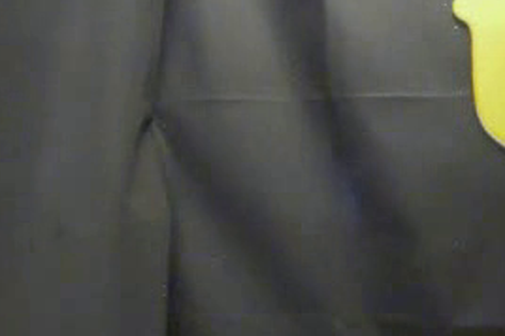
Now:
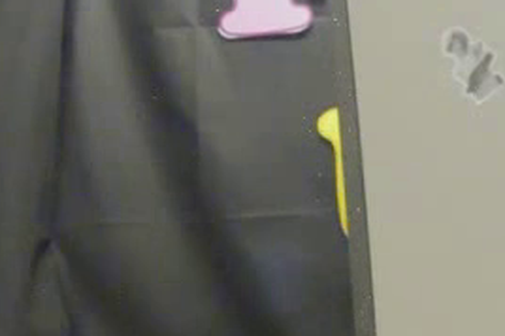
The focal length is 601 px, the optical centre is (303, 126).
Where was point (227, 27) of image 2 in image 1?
out of view
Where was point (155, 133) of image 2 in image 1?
[277, 7]
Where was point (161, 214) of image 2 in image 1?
[280, 93]
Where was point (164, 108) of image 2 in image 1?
out of view
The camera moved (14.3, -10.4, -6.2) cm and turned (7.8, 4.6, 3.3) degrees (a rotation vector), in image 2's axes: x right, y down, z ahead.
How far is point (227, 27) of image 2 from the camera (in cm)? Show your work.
In image 1: out of view, so can't triangulate
Depth by eye ≈ 118.0 cm
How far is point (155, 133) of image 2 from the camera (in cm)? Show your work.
In image 1: (277, 7)
Lens distortion: too large to triangulate
Depth by eye ≈ 112.8 cm
